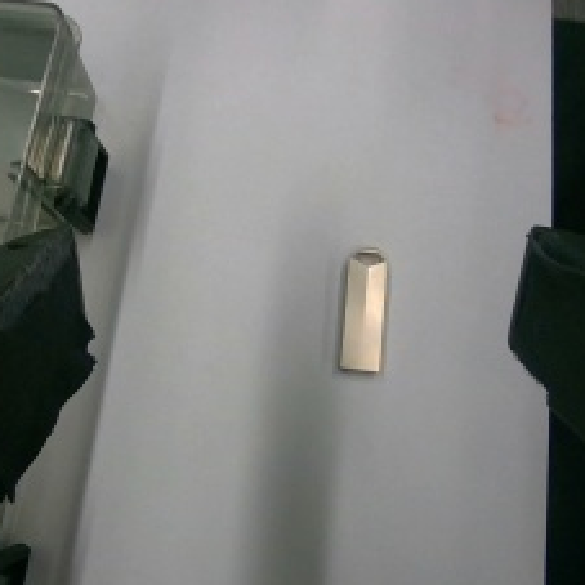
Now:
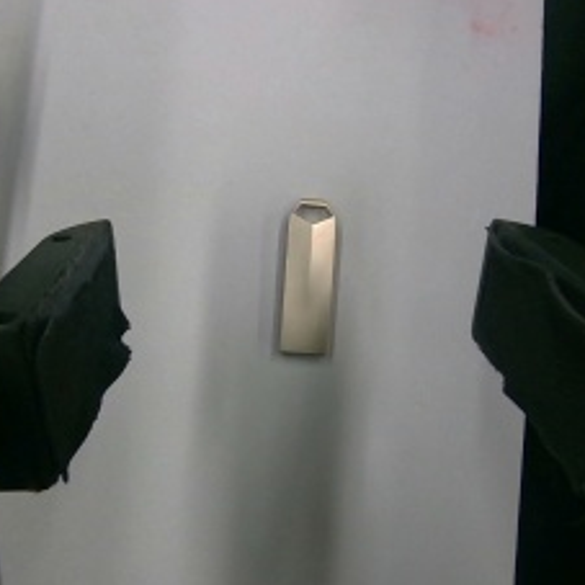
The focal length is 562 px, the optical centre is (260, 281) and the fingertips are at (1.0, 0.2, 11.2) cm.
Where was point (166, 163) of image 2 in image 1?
[250, 217]
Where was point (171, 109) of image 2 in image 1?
[255, 176]
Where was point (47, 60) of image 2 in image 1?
[163, 139]
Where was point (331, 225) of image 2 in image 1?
[382, 268]
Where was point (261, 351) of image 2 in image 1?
[325, 369]
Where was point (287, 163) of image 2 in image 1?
[347, 219]
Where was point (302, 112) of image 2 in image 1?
[359, 180]
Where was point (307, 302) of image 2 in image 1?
[362, 329]
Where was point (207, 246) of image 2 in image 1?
[282, 282]
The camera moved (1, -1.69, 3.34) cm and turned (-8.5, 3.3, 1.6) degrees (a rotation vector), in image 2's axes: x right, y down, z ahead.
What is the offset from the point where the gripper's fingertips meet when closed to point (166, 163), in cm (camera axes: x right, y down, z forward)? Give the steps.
Match in image 1: (250, 217)
Lens distortion: small
Without the rotation = (250, 217) rotated by (8.5, -3.3, -1.6) degrees = (214, 131)
Parallax in x = 214 - 166 = 48 px
Pixels from centre = 214 - 260 = -46 px
Depth = (focal length * move right - pixels from centre * move ahead) / parallax = (562 * 1 - (-46) * 3.34) / 48 = (562 - (-153.64)) / 48 = 715.64 / 48 = 14.9 cm
Right of the camera = (x - centre x) * depth / focal length = (166 - 260) * 14.9 / 562 = -2.5 cm
Down from the camera = (y - centre y) * depth / focal length = (163 - 281) * 14.9 / 562 = -3.1 cm
Offset = (right, down, depth) - fingertips = (-2.5, -3.1, 14.9) - (1.0, 0.2, 11.2) = (-3.5, -3.3, 3.7) cm
Between the fingers? no
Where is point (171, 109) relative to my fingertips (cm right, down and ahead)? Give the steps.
Match in image 1: (255, 176)
Lens distortion: small
Without the rotation = (255, 176) rotated by (8.5, -3.3, -1.6) degrees = (217, 87)
Parallax in x = 217 - 171 = 46 px
Pixels from centre = 217 - 260 = -43 px
Depth = (focal length * move right - pixels from centre * move ahead) / parallax = (562 * 1 - (-43) * 3.34) / 46 = (562 - (-143.62)) / 46 = 705.62 / 46 = 15.3 cm
Right of the camera = (x - centre x) * depth / focal length = (171 - 260) * 15.3 / 562 = -2.4 cm
Down from the camera = (y - centre y) * depth / focal length = (109 - 281) * 15.3 / 562 = -4.7 cm
Offset = (right, down, depth) - fingertips = (-2.4, -4.7, 15.3) - (1.0, 0.2, 11.2) = (-3.4, -4.9, 4.1) cm
Between the fingers? no
